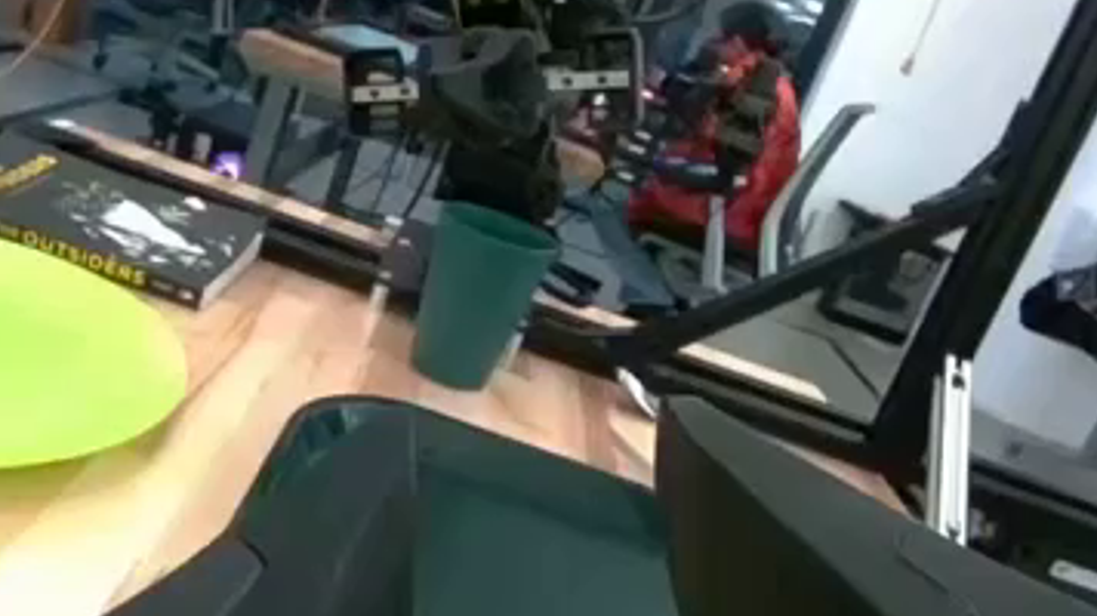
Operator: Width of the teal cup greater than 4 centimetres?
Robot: Yes
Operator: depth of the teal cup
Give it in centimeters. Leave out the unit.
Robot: 63
